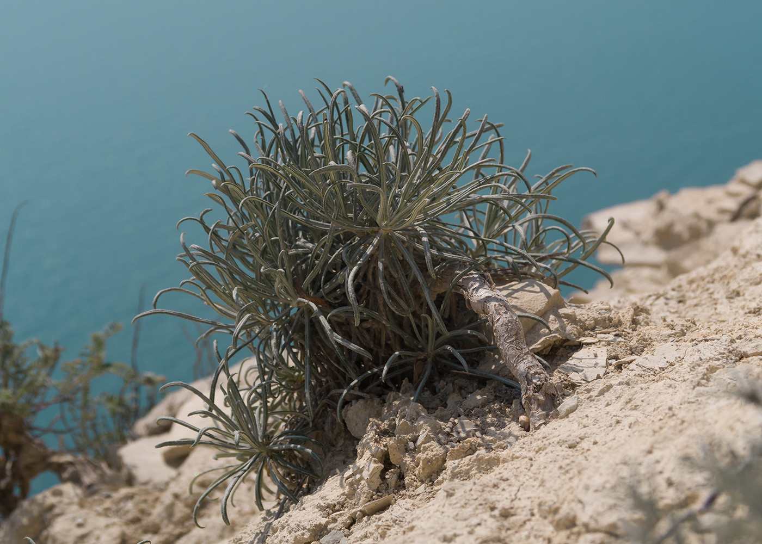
Question: How far is the shrubby plant located at x=363, y=267 from where the picture was taken?
Answer: Approximately 571 mm

Question: How wide should I open the fingers to get around the shrubby plant located at x=363, y=267?
Answer: Approximately 293 mm

Question: What width must the gripper clear to close on the small rosette of leaves located at x=249, y=440?
Answer: Approximately 113 mm

Question: Checking: how far is the limestone rock located at x=531, y=300 from the small rosette of leaves located at x=249, y=440?
Answer: Approximately 209 mm

